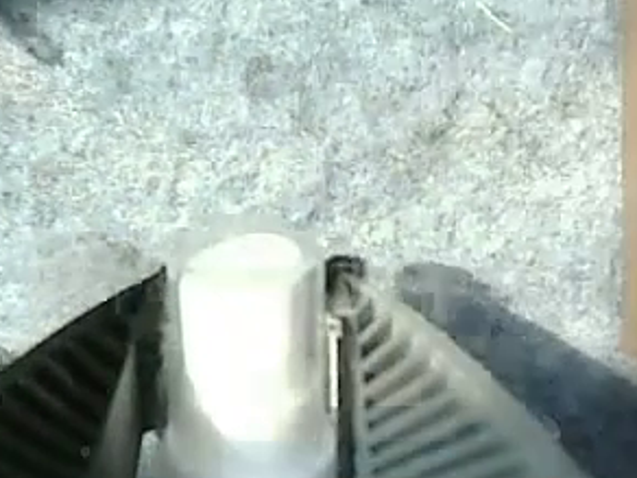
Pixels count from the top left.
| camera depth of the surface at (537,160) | 177 mm. |
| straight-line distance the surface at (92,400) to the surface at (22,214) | 84 mm. |
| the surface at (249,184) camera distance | 181 mm. |
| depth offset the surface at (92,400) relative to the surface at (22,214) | -75 mm. |
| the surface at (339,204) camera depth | 181 mm. |
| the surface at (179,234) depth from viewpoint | 184 mm. |
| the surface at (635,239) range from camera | 172 mm. |
